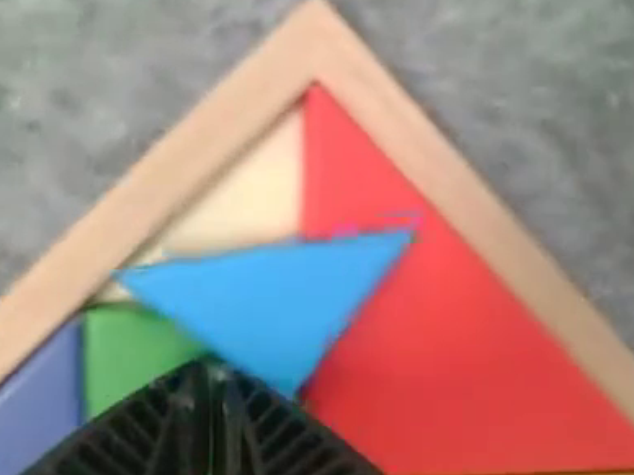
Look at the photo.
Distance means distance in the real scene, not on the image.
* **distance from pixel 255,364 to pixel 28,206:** 1.9 in
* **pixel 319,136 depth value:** 5.0 in
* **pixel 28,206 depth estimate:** 4.9 in
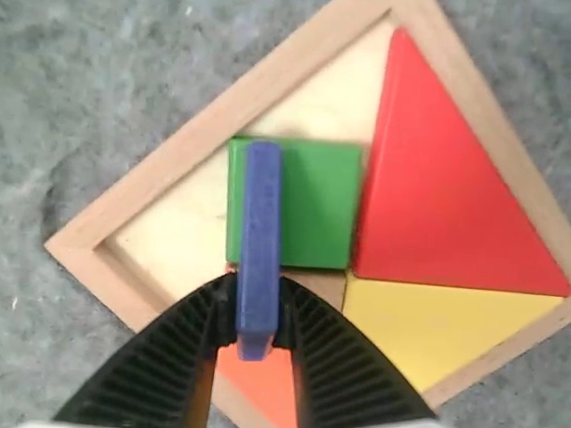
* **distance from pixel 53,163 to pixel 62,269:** 1.3 in
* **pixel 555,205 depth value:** 5.3 in
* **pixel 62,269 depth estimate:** 5.5 in
